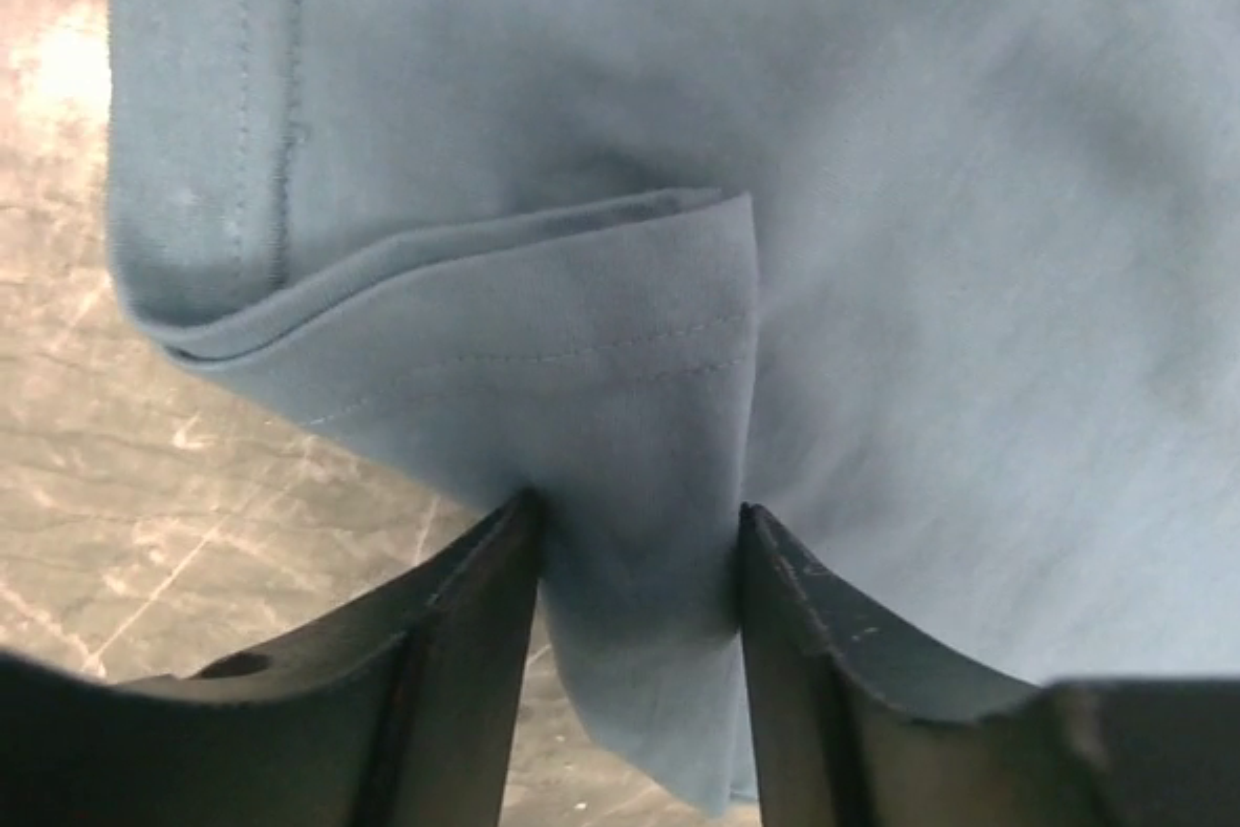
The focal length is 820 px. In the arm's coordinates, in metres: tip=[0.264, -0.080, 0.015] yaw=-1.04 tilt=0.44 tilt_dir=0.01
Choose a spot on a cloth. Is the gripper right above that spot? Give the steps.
Cloth: pixel (907, 231)
Going straight down, the gripper lands at: (635, 518)
Error right in the image ≈ 0.047 m
Error up in the image ≈ 0.049 m
Image right, in the arm's axes = (cos(yaw), sin(yaw)) = (cos(-1.04), sin(-1.04)) = (0.506, -0.862)
Image up, in the arm's axes = (-sin(yaw), cos(yaw)) = (0.862, 0.506)
Move = error right × image right + error up × image up = 0.047 × (0.506, -0.862) + 0.049 × (0.862, 0.506) = (0.066, -0.016) m
New position = tip + move = (0.264, -0.080) + (0.066, -0.016) = (0.330, -0.096) m
Distance to move = √(0.066² + (-0.016)²) = 0.068 m
Lined up (within 0.02 m)? 0.068 ≥ 0.02, so no
